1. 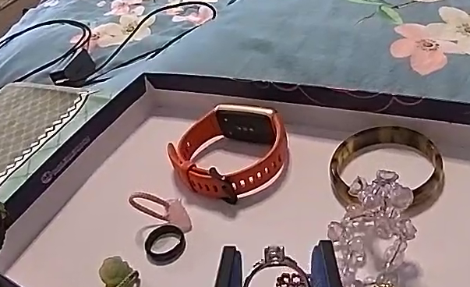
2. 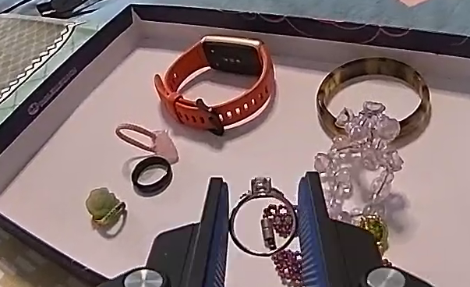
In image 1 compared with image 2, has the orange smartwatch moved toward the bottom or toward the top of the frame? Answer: Toward the bottom
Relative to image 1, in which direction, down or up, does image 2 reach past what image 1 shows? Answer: Down
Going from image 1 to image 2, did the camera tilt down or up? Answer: Down
